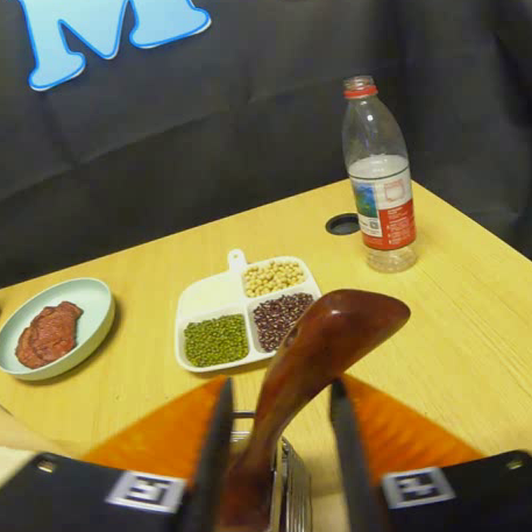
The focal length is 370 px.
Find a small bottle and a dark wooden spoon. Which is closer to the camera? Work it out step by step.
Small bottle: pixel (376, 160), depth ≈ 31.8 cm
Dark wooden spoon: pixel (350, 319), depth ≈ 10.3 cm
Compare the depths: 10.3 < 31.8
Closer to the camera: dark wooden spoon
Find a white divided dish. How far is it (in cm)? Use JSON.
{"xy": [211, 299], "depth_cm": 40.4}
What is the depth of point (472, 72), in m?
0.553
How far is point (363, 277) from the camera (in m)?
0.382
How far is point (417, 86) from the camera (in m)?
0.626
